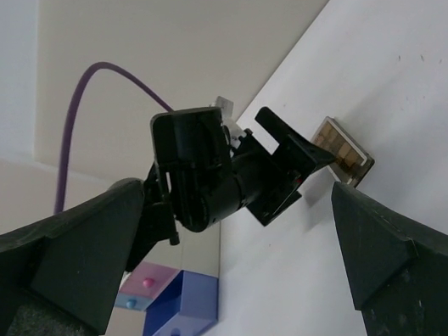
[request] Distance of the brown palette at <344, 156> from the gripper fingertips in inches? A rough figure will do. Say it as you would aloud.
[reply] twelve inches
